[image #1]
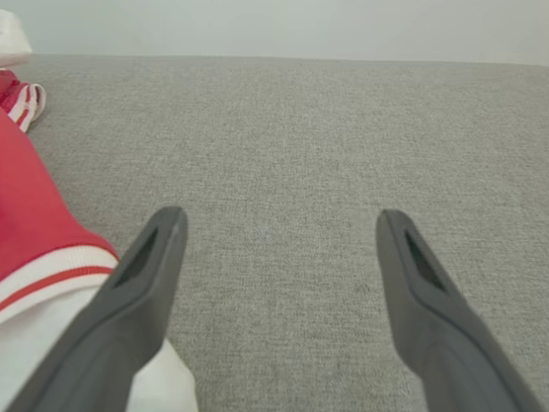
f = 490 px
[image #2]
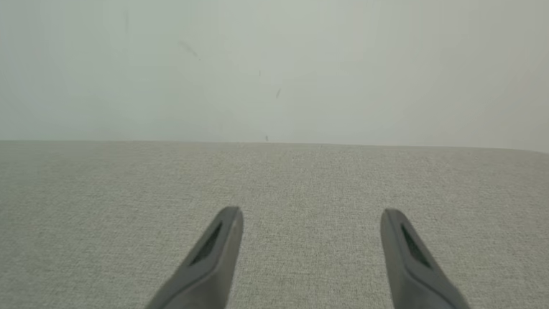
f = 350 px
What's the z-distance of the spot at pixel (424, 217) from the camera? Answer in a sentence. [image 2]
Seen from the camera, the spot at pixel (424, 217) lies at a depth of 28.0 centimeters.
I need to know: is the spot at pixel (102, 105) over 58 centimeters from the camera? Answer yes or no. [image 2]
yes
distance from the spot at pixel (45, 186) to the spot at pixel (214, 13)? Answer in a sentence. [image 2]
The estimated distance from the spot at pixel (214, 13) to the spot at pixel (45, 186) is 37.8 centimeters.
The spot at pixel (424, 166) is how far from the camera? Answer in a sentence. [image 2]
Looking through the camera, the spot at pixel (424, 166) is about 36.7 centimeters away.
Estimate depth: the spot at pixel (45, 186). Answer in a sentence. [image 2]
The camera's distance to the spot at pixel (45, 186) comes out to 37.8 centimeters.
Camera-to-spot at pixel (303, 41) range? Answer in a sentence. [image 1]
From where the picture was taken, the spot at pixel (303, 41) is about 67.5 centimeters away.
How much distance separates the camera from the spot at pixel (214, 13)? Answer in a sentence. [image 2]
Seen from the camera, the spot at pixel (214, 13) lies at a depth of 61.2 centimeters.
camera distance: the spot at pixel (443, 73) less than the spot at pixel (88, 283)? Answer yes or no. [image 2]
no
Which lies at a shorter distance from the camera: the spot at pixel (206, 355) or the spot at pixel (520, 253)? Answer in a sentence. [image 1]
The spot at pixel (206, 355) and the spot at pixel (520, 253) differ in depth, and the closer of them is the spot at pixel (206, 355).
